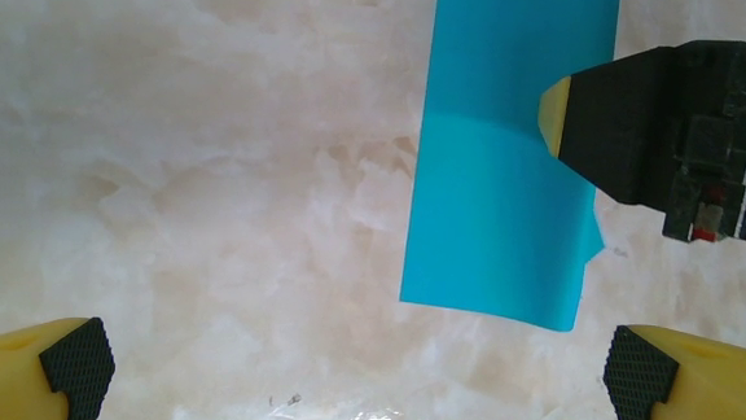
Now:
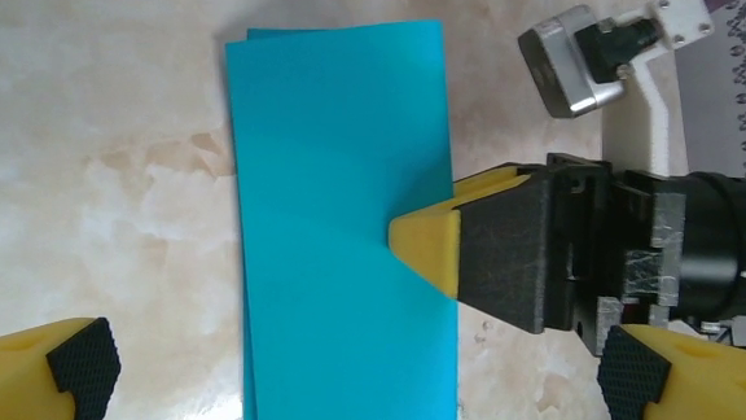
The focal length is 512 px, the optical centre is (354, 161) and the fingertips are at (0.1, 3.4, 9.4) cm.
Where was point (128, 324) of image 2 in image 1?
[338, 300]
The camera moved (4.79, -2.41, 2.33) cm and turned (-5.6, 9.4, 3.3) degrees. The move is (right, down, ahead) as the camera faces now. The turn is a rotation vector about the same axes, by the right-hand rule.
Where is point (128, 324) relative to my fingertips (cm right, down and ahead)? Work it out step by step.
Same point in image 1: (338, 300)
Lens distortion: small
With the camera's turn undone = (338, 300) rotated by (5.6, -9.4, -3.3) degrees = (261, 252)
Shift in x = 261 − 128 = 133 px
Pixels from centre = 261 − 354 = -93 px
Depth = (focal length × move right − pixels from centre × move ahead) ÷ shift = (512 × 4.79 − (-93) × 2.33) ÷ 133 = (2452.48 − (-216.69)) ÷ 133 = 2669.17 ÷ 133 = 20.1 cm
Right of the camera = (x − centre x) × depth ÷ focal length = (128 − 354) × 20.1 ÷ 512 = -8.9 cm
Down from the camera = (y − centre y) × depth ÷ focal length = (324 − 161) × 20.1 ÷ 512 = 6.4 cm
Offset = (right, down, depth) − fingertips = (-8.9, 6.4, 20.1) − (0.1, 3.4, 9.4) = (-9.0, 3.0, 10.7) cm
Would closing now pinch that exact spot? no
